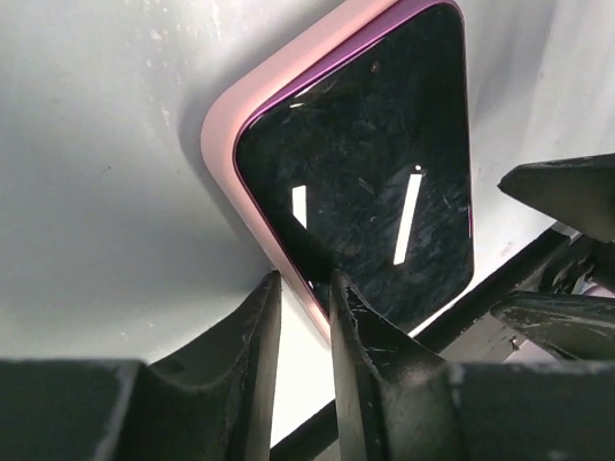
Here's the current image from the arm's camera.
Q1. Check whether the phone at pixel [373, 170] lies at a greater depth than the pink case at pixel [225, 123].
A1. Yep

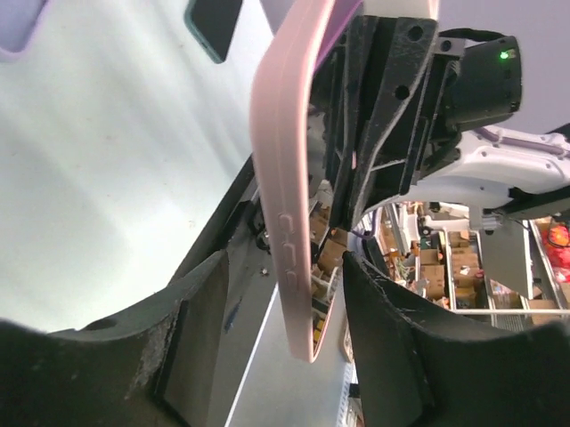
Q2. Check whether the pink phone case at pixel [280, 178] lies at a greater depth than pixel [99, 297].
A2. Nope

